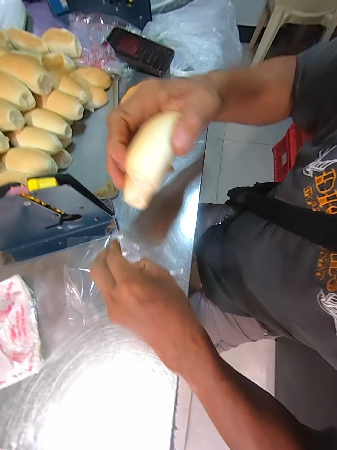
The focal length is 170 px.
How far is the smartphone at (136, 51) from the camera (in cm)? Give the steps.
Edges: (106, 39), (170, 65)
Physical size across the line of sight ≈ 16.7 cm
Size in pixels = √((170 - 106)² + (65 - 39)²) = 69 px
Distance from the camera = focal length · physical size / size in pixels = 170 · 16.7 / 69 = 41.1 cm
